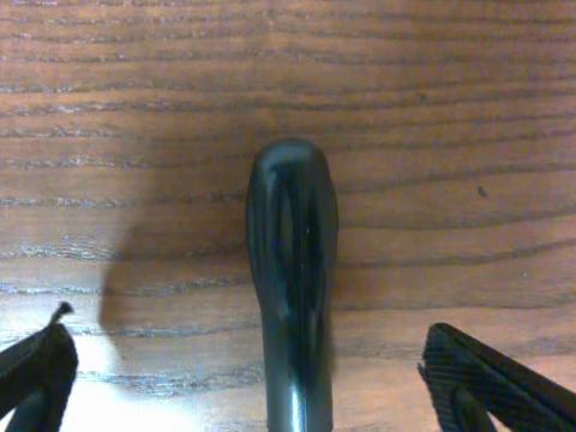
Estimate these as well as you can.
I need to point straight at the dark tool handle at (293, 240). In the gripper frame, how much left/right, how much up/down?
0.4 inches right, then 1.1 inches up.

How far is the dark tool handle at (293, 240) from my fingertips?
About 1.2 inches.

